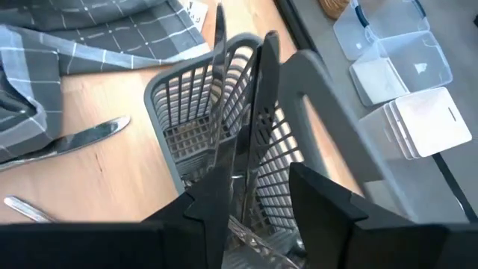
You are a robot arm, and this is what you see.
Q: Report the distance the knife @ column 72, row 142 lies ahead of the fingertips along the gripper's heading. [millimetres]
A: About 157 mm.
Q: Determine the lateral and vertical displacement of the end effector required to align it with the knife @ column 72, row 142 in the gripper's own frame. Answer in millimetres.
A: 200 mm left and 51 mm down.
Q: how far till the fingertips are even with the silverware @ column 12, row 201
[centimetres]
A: About 11.1 cm.
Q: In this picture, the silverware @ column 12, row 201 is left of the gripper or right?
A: Left.
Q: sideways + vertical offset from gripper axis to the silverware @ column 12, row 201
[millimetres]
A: 243 mm left and 97 mm down.
